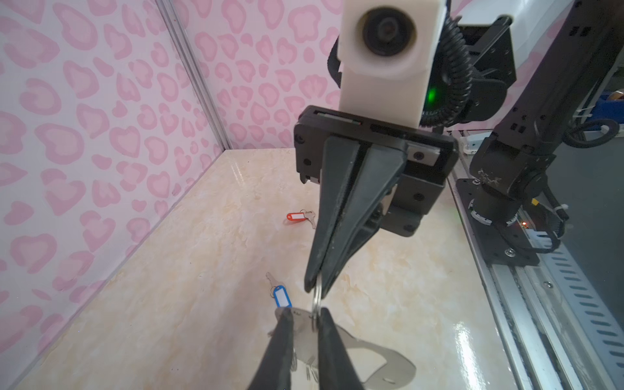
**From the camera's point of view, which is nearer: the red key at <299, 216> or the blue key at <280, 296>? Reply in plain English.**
Comparing how far the red key at <299, 216> and the blue key at <280, 296> are from the camera, the nearer is the blue key.

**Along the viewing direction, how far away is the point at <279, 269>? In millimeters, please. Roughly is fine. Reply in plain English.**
Seen from the camera, the point at <279, 269> lies at a depth of 417 millimetres.

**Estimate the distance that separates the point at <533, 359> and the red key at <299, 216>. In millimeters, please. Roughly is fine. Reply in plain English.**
Between the point at <533, 359> and the red key at <299, 216>, the distance is 396 millimetres.

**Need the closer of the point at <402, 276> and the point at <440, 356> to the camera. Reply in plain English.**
In the depth comparison of the point at <402, 276> and the point at <440, 356>, the closer one is the point at <440, 356>.

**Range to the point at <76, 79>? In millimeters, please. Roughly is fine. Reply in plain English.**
In this image, the depth of the point at <76, 79> is roughly 443 millimetres.

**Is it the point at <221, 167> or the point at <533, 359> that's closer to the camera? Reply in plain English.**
The nearer to the camera, of the point at <221, 167> and the point at <533, 359>, is the point at <533, 359>.

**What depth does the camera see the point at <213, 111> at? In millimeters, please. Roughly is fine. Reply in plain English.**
The range from the camera to the point at <213, 111> is 775 millimetres.

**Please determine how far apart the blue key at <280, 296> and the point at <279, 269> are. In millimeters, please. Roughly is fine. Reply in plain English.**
The distance from the blue key at <280, 296> to the point at <279, 269> is 51 millimetres.

